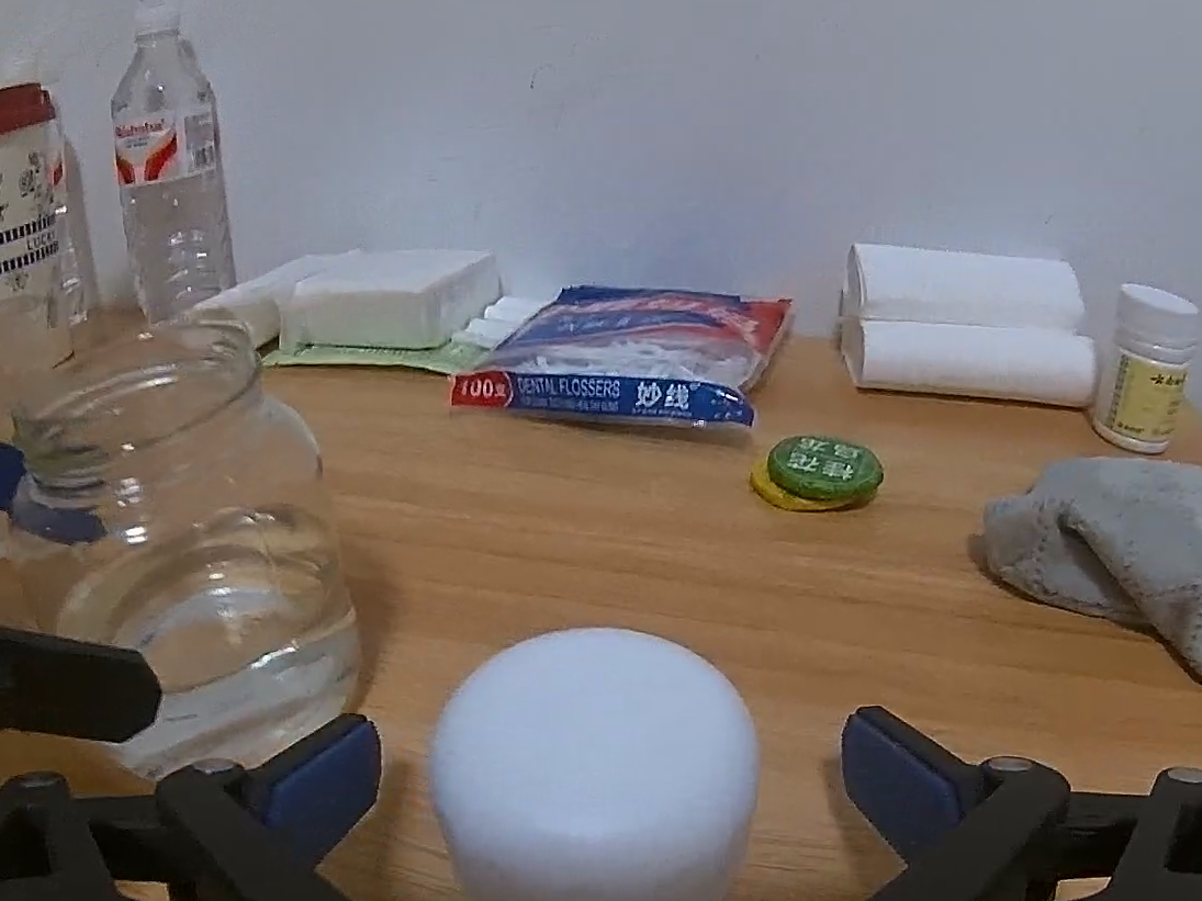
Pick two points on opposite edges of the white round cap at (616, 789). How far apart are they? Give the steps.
Physical size: about 5.1 cm
Edge pixels: (428, 789), (756, 789)
Size in pixels = 756 - 428 = 328 px
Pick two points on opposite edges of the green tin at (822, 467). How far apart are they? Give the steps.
Physical size: about 4.1 cm
Edge pixels: (767, 464), (882, 471)
Size in pixels = sqrt((882 - 767)^2 + (471 - 464)^2) = 115 px
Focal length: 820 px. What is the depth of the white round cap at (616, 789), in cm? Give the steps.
Depth = focal length * physical size / size in pixels = 820 * 5.1 / 328 = 12.8 cm
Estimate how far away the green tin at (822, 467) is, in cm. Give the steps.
Depth = focal length * physical size / size in pixels = 820 * 4.1 / 115 = 29.2 cm
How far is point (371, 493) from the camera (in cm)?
28.9
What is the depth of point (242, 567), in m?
0.161
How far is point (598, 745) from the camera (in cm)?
12.1
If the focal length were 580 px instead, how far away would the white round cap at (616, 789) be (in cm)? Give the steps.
Depth = focal length * physical size / size in pixels = 580 * 5.1 / 328 = 9.0 cm
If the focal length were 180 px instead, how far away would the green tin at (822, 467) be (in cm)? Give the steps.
Depth = focal length * physical size / size in pixels = 180 * 4.1 / 115 = 6.4 cm
